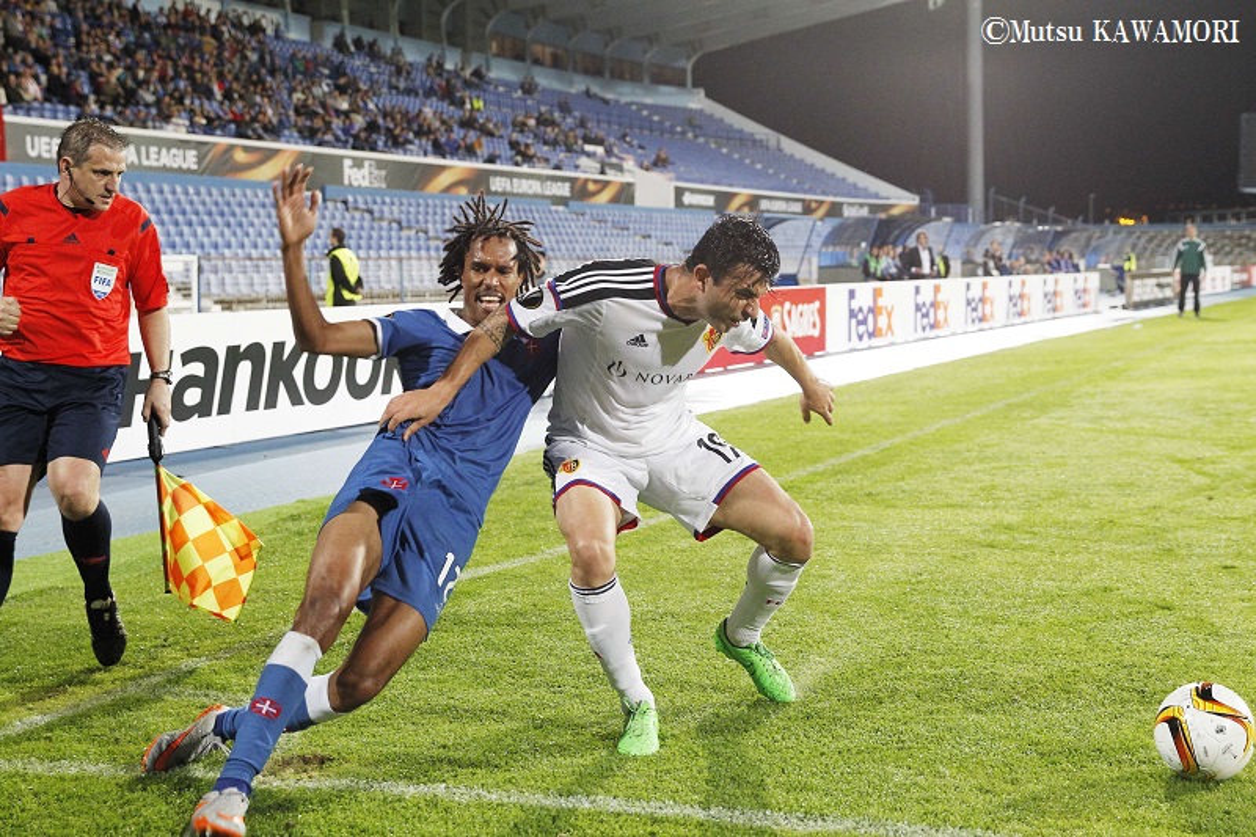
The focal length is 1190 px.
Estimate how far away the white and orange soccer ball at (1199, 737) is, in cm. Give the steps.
Endpoints: (1153, 731), (1255, 731)
Physical size ≈ 29.6 cm
Apparent size = 1255 - 1153 = 102 px
Distance from the camera = focal length * physical size / apparent size = 1190 * 29.6 / 102 = 345.3 cm
